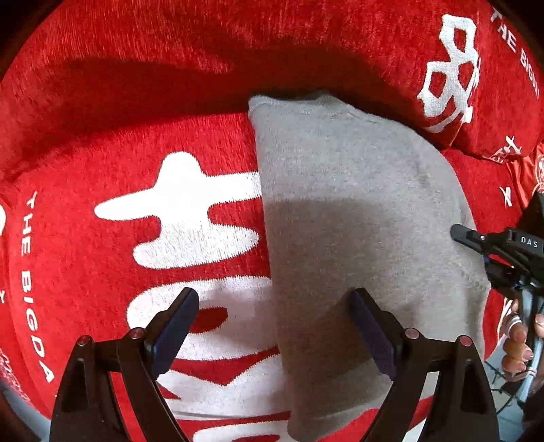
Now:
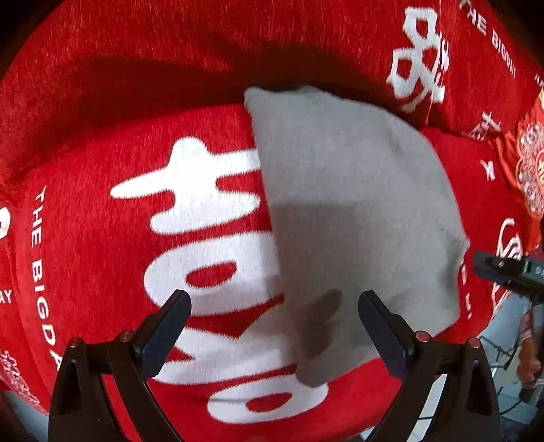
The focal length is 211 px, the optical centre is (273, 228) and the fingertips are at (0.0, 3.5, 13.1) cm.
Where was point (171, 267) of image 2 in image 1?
[155, 306]
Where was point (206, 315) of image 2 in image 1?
[192, 359]
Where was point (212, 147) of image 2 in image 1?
[207, 166]
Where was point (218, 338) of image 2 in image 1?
[204, 383]
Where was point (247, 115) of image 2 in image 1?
[251, 128]
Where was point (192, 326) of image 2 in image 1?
[177, 369]
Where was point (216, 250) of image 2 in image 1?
[205, 293]
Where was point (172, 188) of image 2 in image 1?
[158, 215]
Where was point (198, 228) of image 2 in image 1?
[185, 266]
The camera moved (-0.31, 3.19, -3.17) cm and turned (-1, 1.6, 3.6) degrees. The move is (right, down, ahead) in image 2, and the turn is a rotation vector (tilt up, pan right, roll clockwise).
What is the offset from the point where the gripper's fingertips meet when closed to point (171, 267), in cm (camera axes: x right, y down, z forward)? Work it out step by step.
Same point in image 1: (155, 306)
Lens distortion: too large to triangulate
Depth by eye ≈ 17.4 cm
Right of the camera ≈ -9.3 cm
Down from the camera ≈ 3.6 cm
Offset = (right, down, depth) - fingertips = (-9.3, 3.6, 17.4) - (0.0, 3.5, 13.1) = (-9.3, 0.1, 4.3) cm
If I closed now, would that point be between the fingertips? no
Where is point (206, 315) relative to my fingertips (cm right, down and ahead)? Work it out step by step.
Same point in image 1: (192, 359)
Lens distortion: too large to triangulate
Depth by eye ≈ 16.9 cm
Right of the camera ≈ -6.0 cm
Down from the camera ≈ 7.7 cm
Offset = (right, down, depth) - fingertips = (-6.0, 7.7, 16.9) - (0.0, 3.5, 13.1) = (-6.0, 4.2, 3.8) cm
If I closed now, would that point be between the fingertips? no
